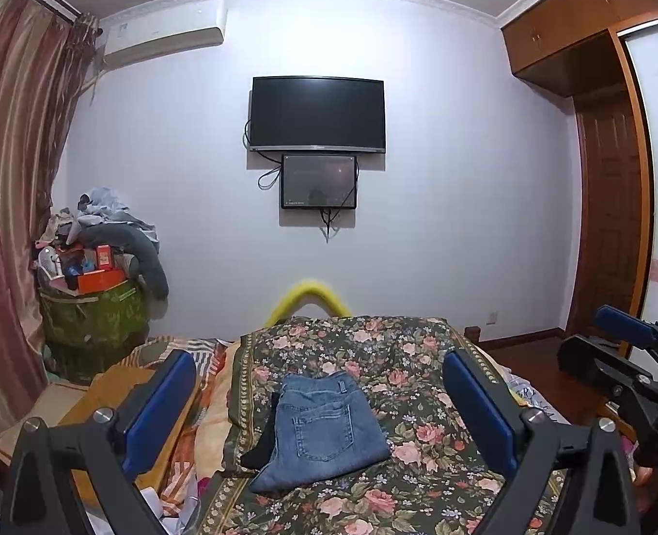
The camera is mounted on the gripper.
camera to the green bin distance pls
Approximately 1.10 meters
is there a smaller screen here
Yes
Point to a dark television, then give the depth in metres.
(318, 113), 1.42 meters
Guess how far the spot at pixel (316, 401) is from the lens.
Approximately 0.59 meters
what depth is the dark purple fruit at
No dark purple fruit visible
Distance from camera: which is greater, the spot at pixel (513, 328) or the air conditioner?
The spot at pixel (513, 328)
